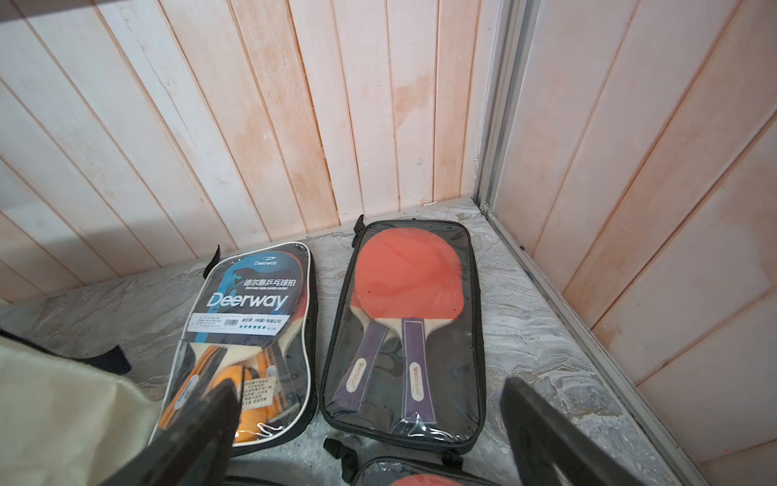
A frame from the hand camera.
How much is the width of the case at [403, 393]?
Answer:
Just about 18 cm.
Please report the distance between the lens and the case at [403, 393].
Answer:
Around 28 cm.
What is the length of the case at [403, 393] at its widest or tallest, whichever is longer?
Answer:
Somewhere around 28 cm.
